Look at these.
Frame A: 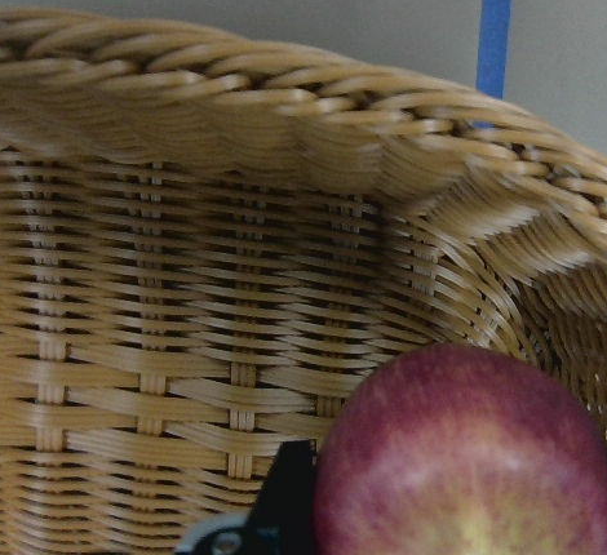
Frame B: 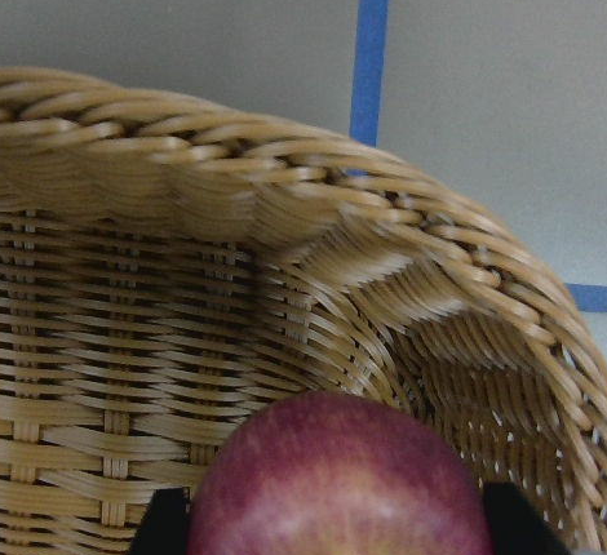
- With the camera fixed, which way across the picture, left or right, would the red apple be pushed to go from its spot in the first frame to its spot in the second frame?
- Left.
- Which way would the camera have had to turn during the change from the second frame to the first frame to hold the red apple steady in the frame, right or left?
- Right.
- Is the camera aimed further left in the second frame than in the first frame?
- No.
